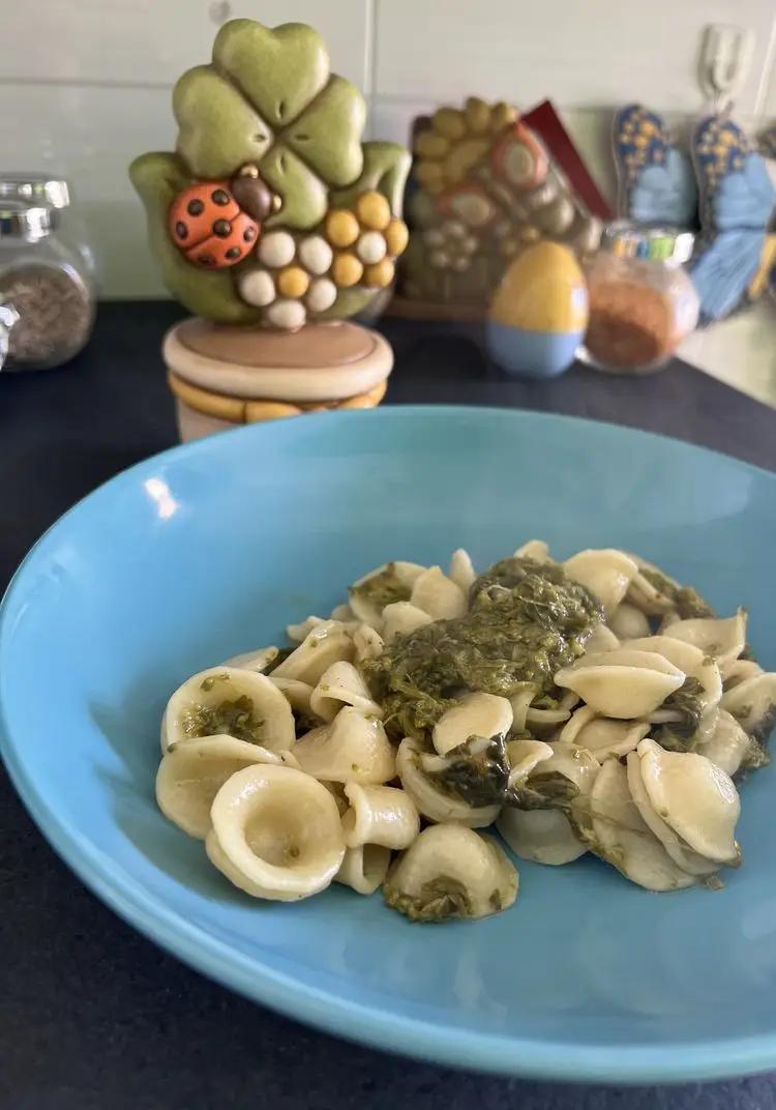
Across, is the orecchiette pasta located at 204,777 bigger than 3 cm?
no
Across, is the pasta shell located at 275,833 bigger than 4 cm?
no
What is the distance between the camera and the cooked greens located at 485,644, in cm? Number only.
25.7
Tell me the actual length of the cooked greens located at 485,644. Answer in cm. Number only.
4.1
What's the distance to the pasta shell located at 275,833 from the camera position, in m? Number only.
0.234
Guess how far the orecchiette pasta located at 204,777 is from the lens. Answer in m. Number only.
0.240
